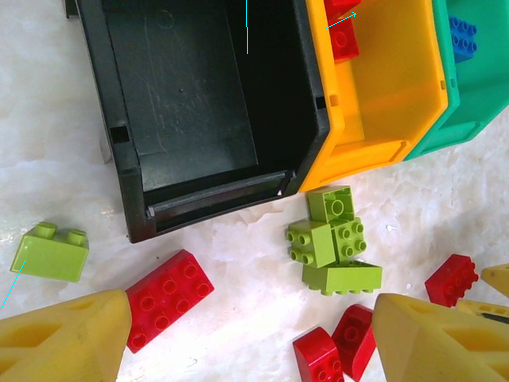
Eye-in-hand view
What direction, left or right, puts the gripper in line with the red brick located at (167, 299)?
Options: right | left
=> left
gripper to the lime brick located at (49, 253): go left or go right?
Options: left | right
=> left
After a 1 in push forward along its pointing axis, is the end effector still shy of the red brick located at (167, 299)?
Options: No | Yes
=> Yes
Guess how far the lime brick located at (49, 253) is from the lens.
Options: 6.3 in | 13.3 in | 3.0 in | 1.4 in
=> 6.3 in
